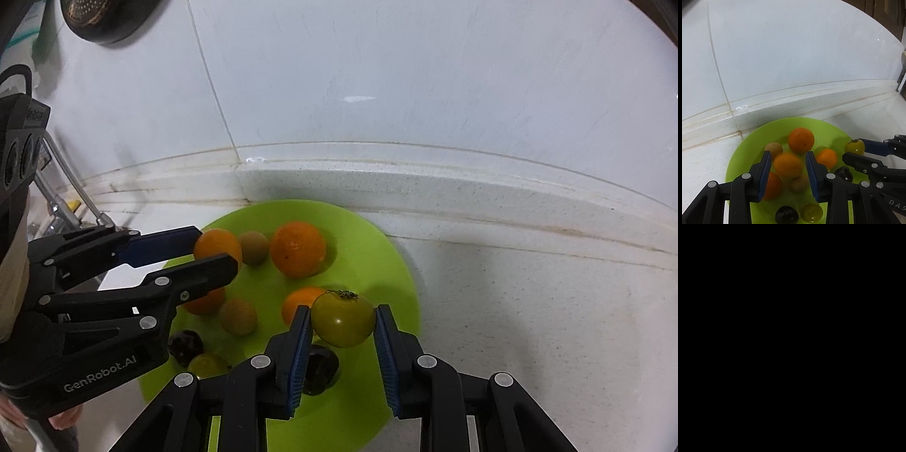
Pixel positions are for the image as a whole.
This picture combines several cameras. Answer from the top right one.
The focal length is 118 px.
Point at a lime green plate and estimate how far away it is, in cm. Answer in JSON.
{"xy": [744, 147], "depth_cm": 17.3}
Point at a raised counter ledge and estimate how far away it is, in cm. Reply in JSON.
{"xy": [789, 103], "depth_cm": 21.9}
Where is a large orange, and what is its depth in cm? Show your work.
Location: (801, 139)
Edges: (788, 146), (813, 134)
Apparent size = √((813 - 788)² + (146 - 134)²) = 28 px
Physical size ≈ 4.0 cm
Distance = focal length · physical size / apparent size = 118 · 4.0 / 28 = 16.9 cm
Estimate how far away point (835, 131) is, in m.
0.201
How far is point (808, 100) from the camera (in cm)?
23.2
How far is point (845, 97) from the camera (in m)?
0.271
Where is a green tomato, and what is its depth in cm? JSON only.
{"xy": [854, 147], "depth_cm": 13.2}
